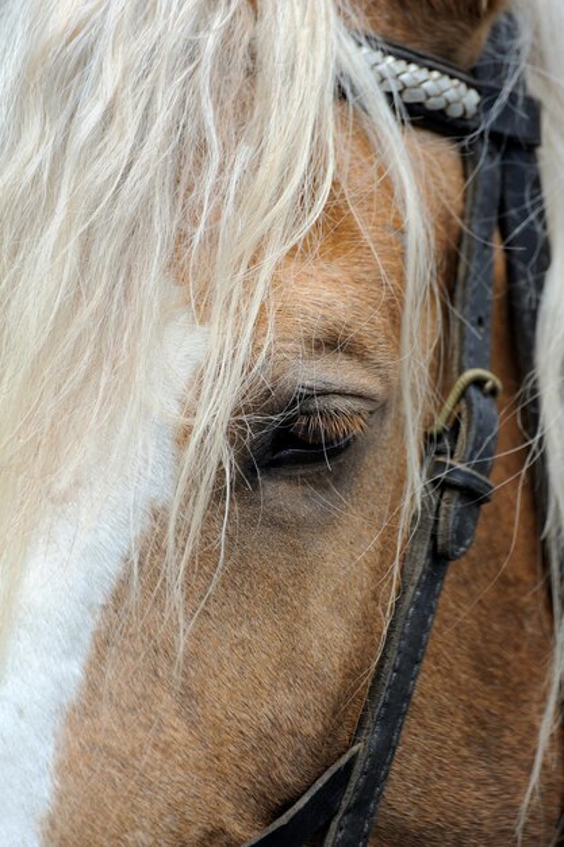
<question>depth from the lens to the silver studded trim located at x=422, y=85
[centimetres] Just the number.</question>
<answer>55.5</answer>
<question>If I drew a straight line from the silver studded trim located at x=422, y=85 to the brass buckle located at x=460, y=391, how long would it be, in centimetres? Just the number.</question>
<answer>11.6</answer>
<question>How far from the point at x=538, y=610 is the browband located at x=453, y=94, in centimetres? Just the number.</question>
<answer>20.3</answer>
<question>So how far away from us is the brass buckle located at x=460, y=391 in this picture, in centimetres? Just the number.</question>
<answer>55.0</answer>
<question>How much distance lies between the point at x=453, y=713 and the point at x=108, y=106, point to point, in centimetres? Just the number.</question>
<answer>25.4</answer>
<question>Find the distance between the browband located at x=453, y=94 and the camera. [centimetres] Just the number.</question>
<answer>56.5</answer>
